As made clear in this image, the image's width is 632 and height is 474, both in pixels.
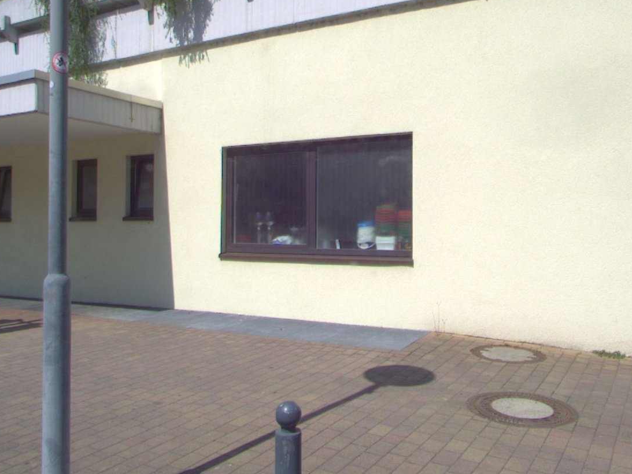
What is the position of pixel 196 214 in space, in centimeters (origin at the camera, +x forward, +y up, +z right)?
(855, 32, -178)

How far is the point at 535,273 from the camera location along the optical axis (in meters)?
6.14

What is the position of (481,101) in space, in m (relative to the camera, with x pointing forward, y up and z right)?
(6.38, 1.49, 1.90)

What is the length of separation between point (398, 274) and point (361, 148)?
1.61 metres

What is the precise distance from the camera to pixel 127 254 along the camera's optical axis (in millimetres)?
9142

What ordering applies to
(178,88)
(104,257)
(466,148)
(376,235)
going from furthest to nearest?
(104,257) → (178,88) → (376,235) → (466,148)

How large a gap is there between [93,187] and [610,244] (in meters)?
8.07

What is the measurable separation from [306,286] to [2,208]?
6962mm

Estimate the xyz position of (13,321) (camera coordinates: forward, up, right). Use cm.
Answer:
(799, -110, -415)

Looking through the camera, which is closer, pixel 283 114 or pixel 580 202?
pixel 580 202

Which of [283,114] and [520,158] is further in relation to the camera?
[283,114]

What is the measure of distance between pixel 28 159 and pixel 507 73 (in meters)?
8.54

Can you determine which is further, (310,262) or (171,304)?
(171,304)

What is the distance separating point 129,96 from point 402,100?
13.3 feet

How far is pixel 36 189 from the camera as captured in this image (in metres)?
10.4

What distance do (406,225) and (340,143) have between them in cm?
135

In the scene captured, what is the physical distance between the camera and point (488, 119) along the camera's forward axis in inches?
250

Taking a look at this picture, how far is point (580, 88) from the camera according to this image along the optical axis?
5871 millimetres

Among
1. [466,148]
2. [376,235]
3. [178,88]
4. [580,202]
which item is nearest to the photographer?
[580,202]

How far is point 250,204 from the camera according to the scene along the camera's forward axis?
10.0 m

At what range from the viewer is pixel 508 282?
6.29 m

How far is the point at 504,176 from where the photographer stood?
628 cm

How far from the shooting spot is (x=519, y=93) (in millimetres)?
6180
